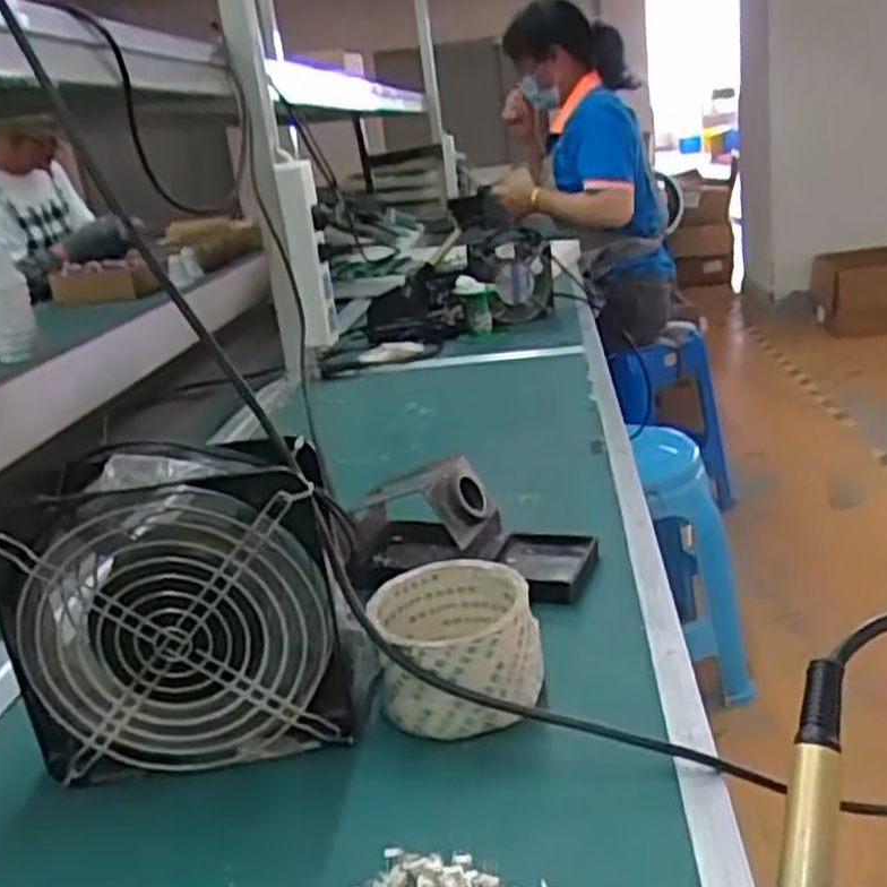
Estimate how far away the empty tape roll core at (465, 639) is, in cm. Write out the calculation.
Edge pixels: (457, 559), (457, 740)
True span: about 9.4 cm
Span in the image = 740 - 559 = 181 px
Focal length: about 900 px
Distance = focal length * true span / span in the image = 900 * 9.4 / 181 = 46.7 cm
